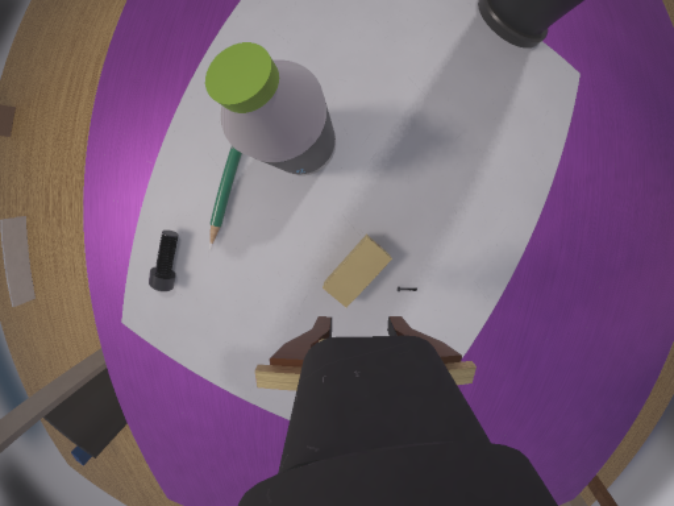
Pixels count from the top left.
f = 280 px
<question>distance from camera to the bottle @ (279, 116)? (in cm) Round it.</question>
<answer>12 cm</answer>
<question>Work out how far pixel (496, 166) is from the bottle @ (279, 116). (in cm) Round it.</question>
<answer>22 cm</answer>
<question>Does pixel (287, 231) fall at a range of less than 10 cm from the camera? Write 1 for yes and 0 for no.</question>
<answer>0</answer>
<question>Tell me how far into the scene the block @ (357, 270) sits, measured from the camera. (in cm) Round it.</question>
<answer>24 cm</answer>
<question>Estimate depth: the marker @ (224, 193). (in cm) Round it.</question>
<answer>25 cm</answer>
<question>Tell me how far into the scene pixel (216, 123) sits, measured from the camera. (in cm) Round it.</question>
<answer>25 cm</answer>
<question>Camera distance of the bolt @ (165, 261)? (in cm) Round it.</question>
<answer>25 cm</answer>
